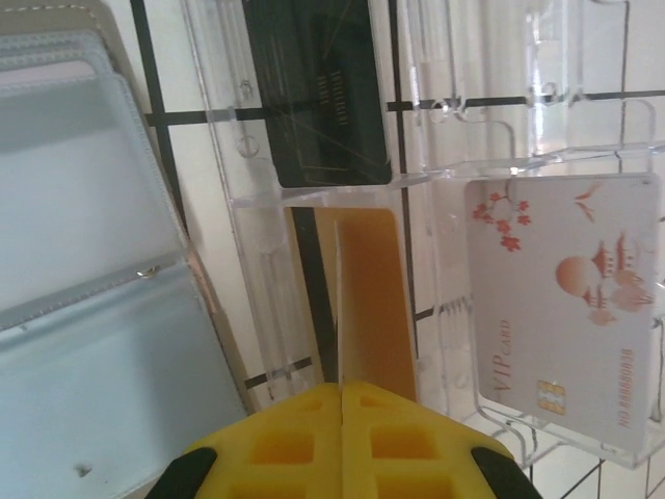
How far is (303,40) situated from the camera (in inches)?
4.71

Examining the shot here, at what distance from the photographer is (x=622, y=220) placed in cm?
11.1

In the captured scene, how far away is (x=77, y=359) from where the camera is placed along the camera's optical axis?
0.13 m

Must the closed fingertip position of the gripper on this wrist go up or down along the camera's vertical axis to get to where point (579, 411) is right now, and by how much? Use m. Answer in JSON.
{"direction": "down", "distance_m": 0.019}

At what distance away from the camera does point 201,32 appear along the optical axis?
0.13 m

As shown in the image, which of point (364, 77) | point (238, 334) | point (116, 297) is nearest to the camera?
point (364, 77)

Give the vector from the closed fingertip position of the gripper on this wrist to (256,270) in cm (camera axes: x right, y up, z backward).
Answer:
(-3.0, 2.8, -6.0)

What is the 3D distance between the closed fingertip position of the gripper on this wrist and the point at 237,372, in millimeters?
74

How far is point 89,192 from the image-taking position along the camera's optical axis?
0.395ft

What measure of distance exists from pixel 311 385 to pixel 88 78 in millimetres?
134

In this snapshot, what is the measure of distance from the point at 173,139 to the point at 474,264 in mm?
110

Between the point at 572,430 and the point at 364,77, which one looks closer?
the point at 364,77

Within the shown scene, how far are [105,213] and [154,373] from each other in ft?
0.18

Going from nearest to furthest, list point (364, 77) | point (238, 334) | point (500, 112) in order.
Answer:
point (364, 77), point (238, 334), point (500, 112)

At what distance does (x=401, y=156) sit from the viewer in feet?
0.60

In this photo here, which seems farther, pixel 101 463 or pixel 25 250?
pixel 101 463

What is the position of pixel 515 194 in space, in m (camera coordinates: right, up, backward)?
(0.058, 0.018, -0.128)

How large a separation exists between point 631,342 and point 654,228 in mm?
36

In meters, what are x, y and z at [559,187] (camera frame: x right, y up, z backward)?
(0.067, 0.019, -0.120)

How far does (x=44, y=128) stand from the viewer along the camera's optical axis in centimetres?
11.1

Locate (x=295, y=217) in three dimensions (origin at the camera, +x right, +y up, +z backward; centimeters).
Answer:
(-1.4, 1.3, -15.3)

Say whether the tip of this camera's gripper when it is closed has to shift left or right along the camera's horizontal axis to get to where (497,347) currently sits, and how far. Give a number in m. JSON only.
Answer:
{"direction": "right", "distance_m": 0.059}

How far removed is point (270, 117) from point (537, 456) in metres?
0.29

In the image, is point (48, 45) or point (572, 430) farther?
point (572, 430)

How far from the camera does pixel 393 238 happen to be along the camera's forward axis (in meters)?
0.11

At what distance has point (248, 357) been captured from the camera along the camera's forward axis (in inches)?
6.19

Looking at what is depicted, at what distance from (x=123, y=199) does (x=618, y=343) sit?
158 mm
